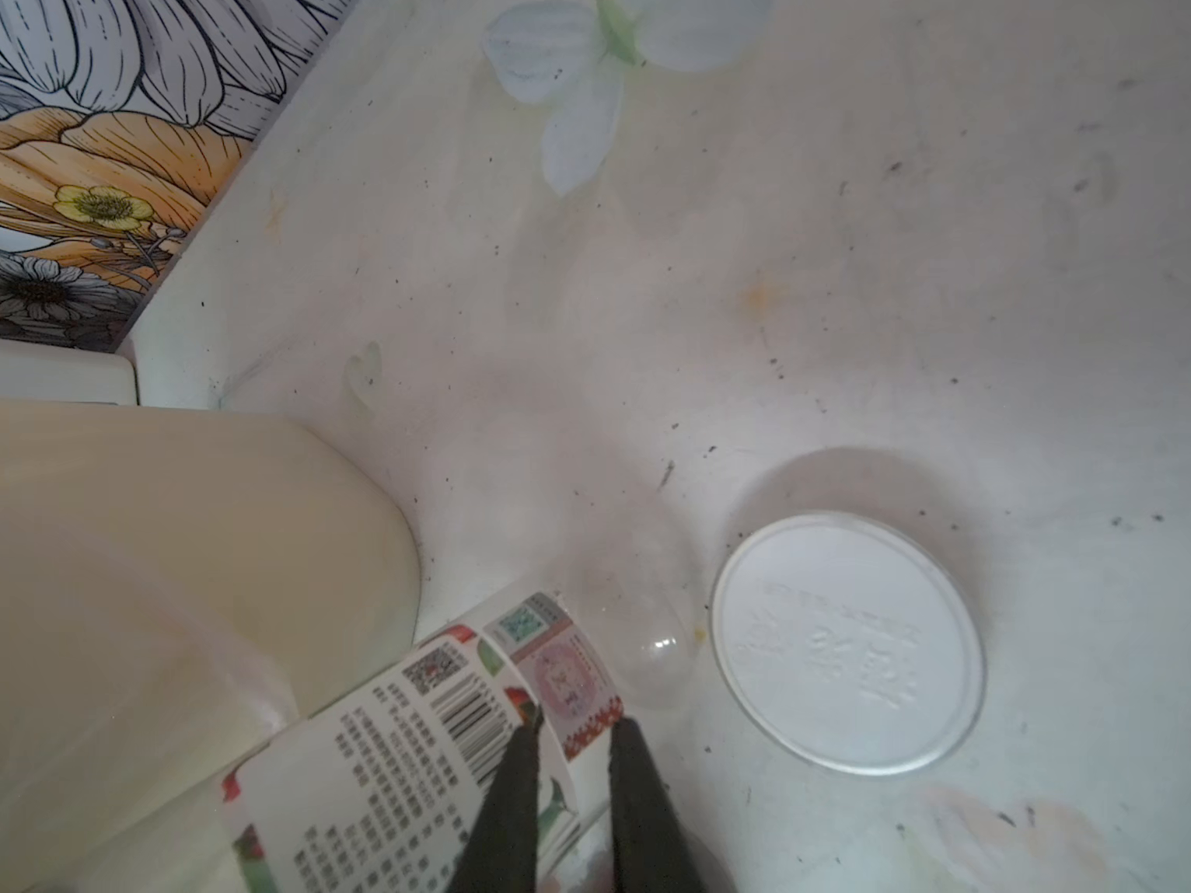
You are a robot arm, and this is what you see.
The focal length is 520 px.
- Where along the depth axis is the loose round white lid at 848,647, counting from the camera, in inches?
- 5.6 inches
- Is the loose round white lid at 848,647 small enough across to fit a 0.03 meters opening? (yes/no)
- no
